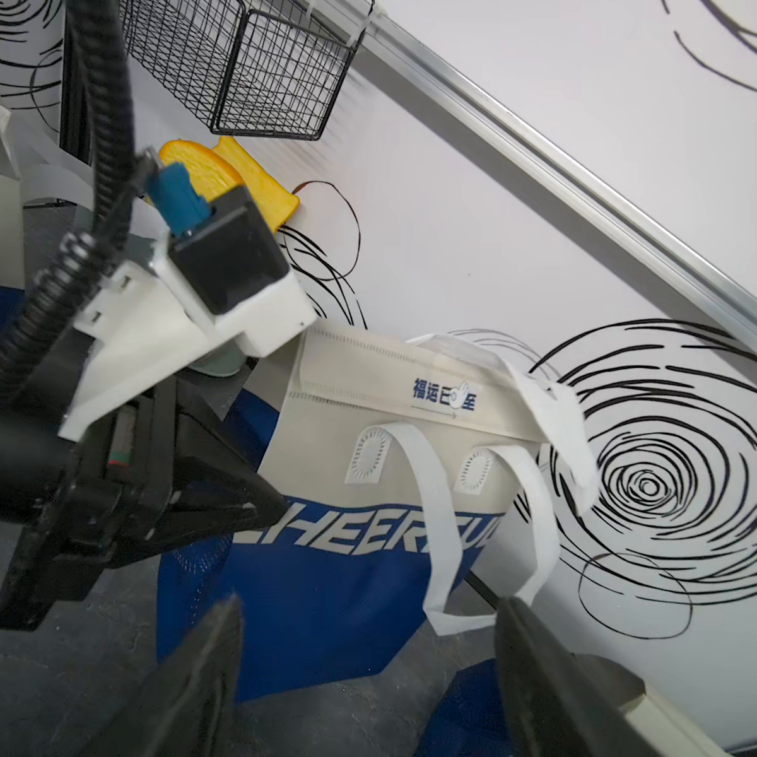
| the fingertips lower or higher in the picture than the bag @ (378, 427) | lower |
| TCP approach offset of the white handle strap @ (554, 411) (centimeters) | 13 |
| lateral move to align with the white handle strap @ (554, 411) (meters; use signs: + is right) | 0.10 |
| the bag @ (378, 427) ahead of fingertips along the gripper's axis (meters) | 0.12 |
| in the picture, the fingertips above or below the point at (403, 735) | above |
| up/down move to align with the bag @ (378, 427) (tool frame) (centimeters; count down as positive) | 3 |
